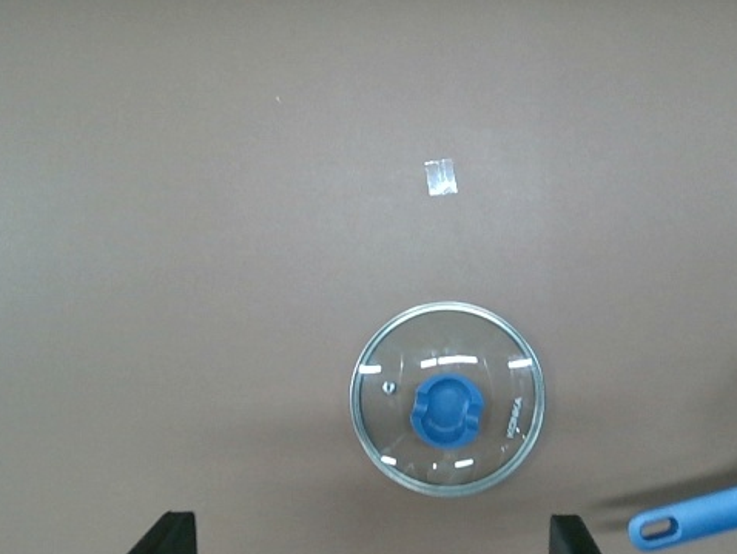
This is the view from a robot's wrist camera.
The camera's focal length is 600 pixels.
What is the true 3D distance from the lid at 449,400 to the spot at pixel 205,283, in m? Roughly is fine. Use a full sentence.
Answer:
The distance separating the lid at 449,400 and the spot at pixel 205,283 is roughly 0.24 meters.
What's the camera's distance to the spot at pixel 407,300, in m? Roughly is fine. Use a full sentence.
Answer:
From the viewpoint of this photo, the spot at pixel 407,300 is 0.53 meters away.
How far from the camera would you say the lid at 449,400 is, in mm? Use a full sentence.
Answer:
Looking through the camera, the lid at 449,400 is about 479 millimeters away.
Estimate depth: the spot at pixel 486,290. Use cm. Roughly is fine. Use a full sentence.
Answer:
From the lens, the spot at pixel 486,290 is about 52 centimeters away.
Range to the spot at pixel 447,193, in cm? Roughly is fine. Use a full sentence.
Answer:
From the lens, the spot at pixel 447,193 is about 53 centimeters away.
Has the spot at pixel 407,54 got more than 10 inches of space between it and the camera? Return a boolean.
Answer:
true
